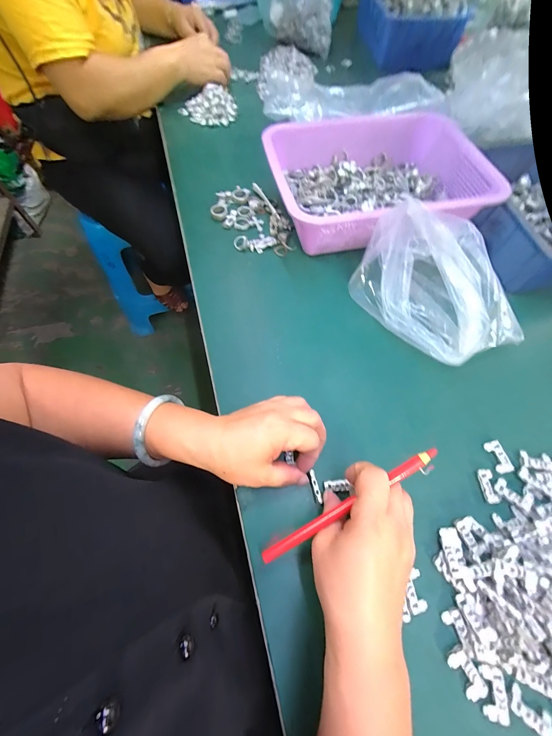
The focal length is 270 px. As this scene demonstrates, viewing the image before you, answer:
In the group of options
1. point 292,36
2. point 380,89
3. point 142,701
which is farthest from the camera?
point 292,36

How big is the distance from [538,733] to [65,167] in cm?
110.4

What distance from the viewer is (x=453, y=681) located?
0.700 ft

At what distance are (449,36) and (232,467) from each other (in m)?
1.090

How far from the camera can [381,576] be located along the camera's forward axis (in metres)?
0.179

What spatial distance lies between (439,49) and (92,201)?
958 mm

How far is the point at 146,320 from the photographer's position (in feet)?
3.663

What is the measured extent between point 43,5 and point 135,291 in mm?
662

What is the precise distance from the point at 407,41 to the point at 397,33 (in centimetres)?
4.3

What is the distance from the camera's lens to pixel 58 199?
1333 mm

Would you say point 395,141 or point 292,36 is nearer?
point 395,141

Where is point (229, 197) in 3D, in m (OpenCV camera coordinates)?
(-0.077, -0.278, 0.450)

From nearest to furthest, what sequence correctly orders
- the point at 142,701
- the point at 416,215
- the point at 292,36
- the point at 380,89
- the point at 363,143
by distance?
the point at 142,701 < the point at 416,215 < the point at 363,143 < the point at 380,89 < the point at 292,36

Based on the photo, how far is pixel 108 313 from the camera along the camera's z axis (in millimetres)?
1219

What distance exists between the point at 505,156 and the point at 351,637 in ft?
2.247

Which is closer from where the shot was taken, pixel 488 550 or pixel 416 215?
pixel 488 550

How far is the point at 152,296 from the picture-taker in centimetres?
101.4

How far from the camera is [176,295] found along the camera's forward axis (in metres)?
1.001

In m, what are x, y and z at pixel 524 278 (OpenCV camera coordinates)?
(0.325, -0.117, 0.365)

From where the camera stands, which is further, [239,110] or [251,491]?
[239,110]

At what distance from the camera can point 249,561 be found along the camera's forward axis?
24.7 cm

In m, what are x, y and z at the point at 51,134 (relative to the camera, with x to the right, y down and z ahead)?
(-0.484, -0.500, 0.589)

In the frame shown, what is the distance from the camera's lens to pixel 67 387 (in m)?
0.260
